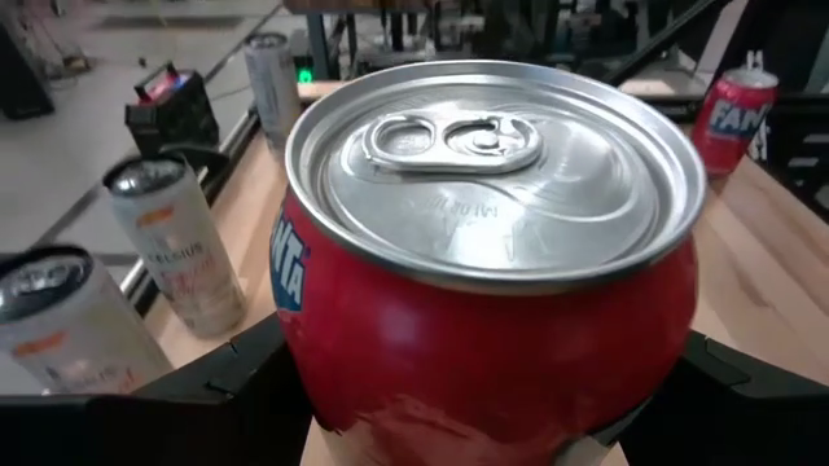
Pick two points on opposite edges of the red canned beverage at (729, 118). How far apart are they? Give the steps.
Physical size ≈ 6.8 cm
Edges: (703, 103), (755, 133)
Size in pixels = sqrt((755 - 703)^2 + (133 - 103)^2) = 60 px
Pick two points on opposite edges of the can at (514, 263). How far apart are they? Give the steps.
Physical size ≈ 6.7 cm
Edges: (271, 263), (694, 263)
Size in pixels = 694 - 271 = 423 px
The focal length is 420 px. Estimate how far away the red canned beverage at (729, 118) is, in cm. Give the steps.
Depth = focal length * physical size / size in pixels = 420 * 6.8 / 60 = 47.6 cm
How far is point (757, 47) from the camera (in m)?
0.590
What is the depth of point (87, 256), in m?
0.232
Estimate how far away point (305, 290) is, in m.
0.063
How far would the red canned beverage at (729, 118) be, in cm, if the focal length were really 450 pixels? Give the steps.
Depth = focal length * physical size / size in pixels = 450 * 6.8 / 60 = 51.0 cm
